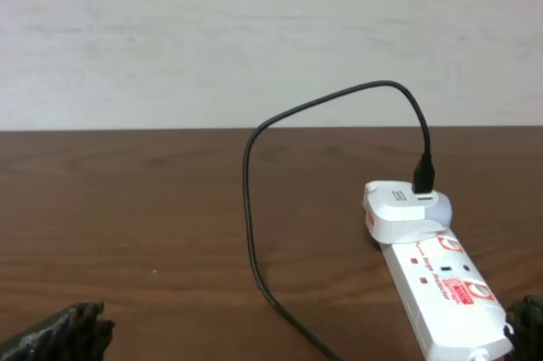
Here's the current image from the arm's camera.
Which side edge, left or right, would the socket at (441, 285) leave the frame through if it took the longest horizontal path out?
left
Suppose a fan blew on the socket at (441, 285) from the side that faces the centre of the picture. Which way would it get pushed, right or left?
right
